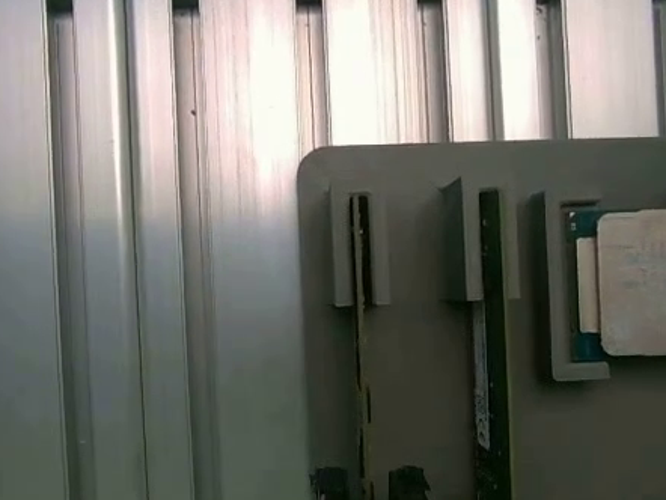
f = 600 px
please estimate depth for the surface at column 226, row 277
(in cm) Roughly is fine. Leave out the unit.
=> 19
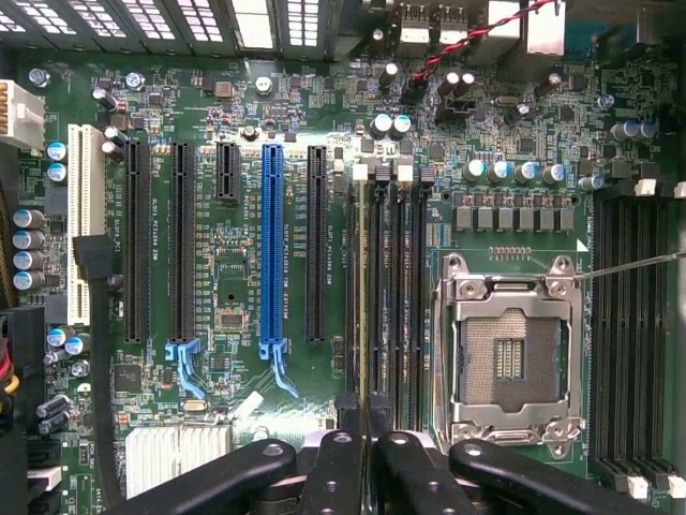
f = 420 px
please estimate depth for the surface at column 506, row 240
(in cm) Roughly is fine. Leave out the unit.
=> 21
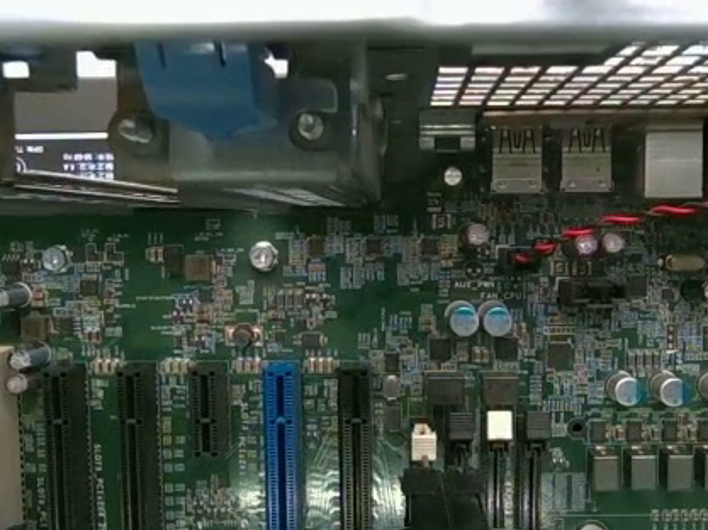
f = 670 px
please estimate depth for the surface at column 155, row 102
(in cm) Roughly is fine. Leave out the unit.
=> 7
